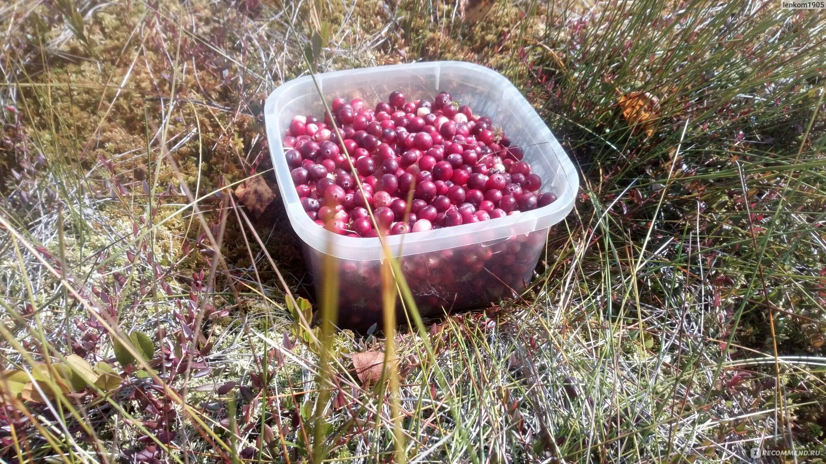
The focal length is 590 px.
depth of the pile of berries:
0.405 metres
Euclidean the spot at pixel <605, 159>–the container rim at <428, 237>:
0.162 metres
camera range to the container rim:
0.324 metres
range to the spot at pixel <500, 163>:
0.413 metres
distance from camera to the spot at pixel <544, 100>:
0.453 metres
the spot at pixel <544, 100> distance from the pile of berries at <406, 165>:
0.128 metres
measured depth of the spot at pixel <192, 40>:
0.457 metres
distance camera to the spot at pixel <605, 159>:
0.411 metres
